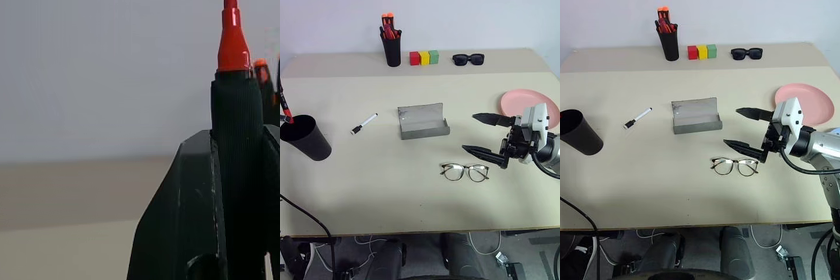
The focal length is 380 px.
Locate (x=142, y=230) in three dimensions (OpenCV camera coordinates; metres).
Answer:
(0.001, 0.015, 0.067)

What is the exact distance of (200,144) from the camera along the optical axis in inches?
3.32

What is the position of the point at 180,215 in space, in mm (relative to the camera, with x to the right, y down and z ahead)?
(7, 13, 65)

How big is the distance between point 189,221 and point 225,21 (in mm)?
56

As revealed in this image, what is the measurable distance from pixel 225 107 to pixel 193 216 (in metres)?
0.033

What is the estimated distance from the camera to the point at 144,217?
69 mm

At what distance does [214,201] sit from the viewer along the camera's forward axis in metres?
0.066

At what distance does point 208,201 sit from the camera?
6.5 centimetres

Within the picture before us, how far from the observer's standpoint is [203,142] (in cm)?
8.6

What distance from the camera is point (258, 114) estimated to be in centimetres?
8.7

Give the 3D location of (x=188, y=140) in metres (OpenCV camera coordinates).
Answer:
(0.011, 0.000, 0.089)

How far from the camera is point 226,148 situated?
0.086m

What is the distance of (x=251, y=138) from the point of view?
85 mm

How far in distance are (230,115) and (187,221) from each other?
3.2 cm

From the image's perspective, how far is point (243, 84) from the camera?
8.6 cm

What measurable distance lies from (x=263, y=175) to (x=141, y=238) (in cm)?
3.4
